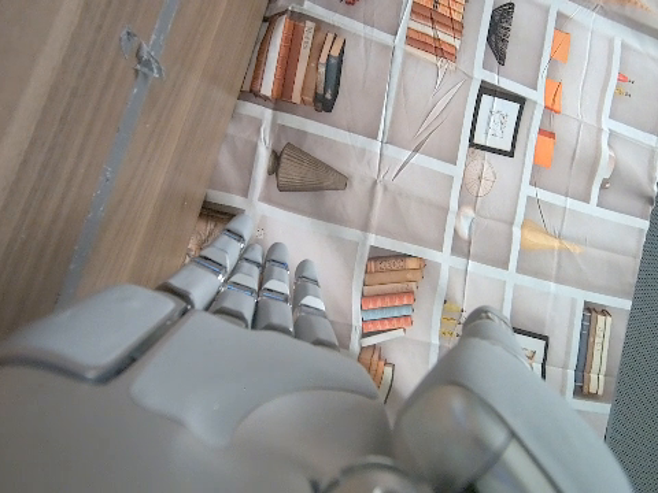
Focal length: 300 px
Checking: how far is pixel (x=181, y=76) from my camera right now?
Around 11.4 in.
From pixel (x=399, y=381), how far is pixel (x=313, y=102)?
Around 18.3 in, point to point.
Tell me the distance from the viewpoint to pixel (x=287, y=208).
Around 20.2 in.
